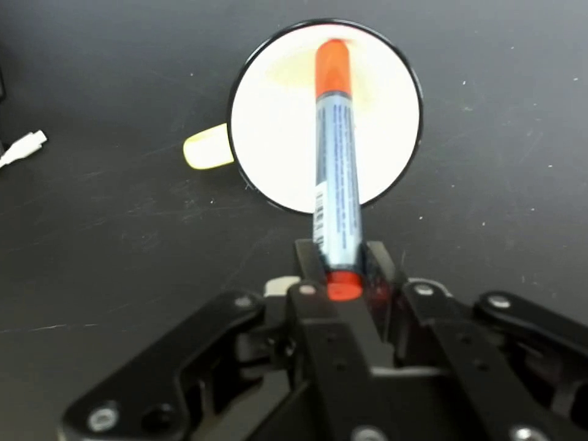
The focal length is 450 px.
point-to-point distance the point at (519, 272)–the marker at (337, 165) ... 24cm
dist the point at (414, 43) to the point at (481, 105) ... 6cm
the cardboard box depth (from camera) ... no cardboard box in this image
